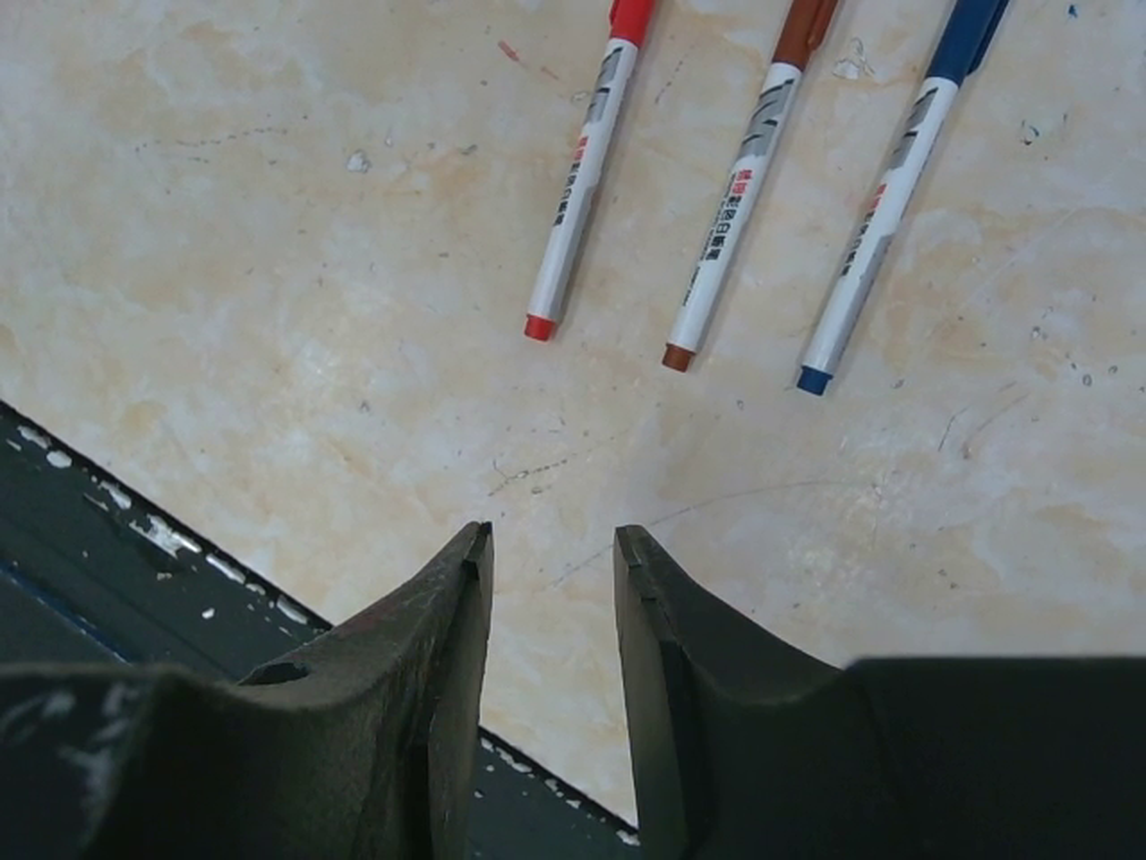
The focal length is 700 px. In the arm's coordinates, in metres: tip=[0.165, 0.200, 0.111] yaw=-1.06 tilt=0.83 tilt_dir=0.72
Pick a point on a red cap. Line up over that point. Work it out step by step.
Red cap: at (539, 326)
Going straight down, the gripper lands at: (622, 474)
Gap right in the image ~ -0.028 m
Gap up in the image ~ 0.050 m
Image right, in the arm's axes = (cos(yaw), sin(yaw)) = (cos(-1.06), sin(-1.06)) = (0.489, -0.872)
Image up, in the arm's axes = (-sin(yaw), cos(yaw)) = (0.872, 0.489)
Move = gap right * image right + gap up * image up = -0.028 * (0.489, -0.872) + 0.050 * (0.872, 0.489) = (0.030, 0.049) m
Target = tip + move = (0.165, 0.200) + (0.030, 0.049) = (0.195, 0.249) m
Distance to move = sqrt(0.030**2 + 0.049**2) = 0.057 m
Lined up before moving (within 0.02 m)? 0.057 >= 0.02, so no
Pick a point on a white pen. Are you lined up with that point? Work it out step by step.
White pen: at (944, 85)
Going straight down, the gripper lands at: (622, 474)
Gap right in the image ~ 0.096 m
Gap up in the image ~ 0.120 m
Image right, in the arm's axes = (cos(yaw), sin(yaw)) = (cos(-1.06), sin(-1.06)) = (0.489, -0.872)
Image up, in the arm's axes = (-sin(yaw), cos(yaw)) = (0.872, 0.489)
Move = gap right * image right + gap up * image up = 0.096 * (0.489, -0.872) + 0.120 * (0.872, 0.489) = (0.152, -0.025) m
Target = tip + move = (0.165, 0.200) + (0.152, -0.025) = (0.317, 0.175) m
Distance to move = sqrt(0.152**2 + (-0.025)**2) = 0.154 m
Lined up (within 0.02 m)? 0.154 >= 0.02, so no
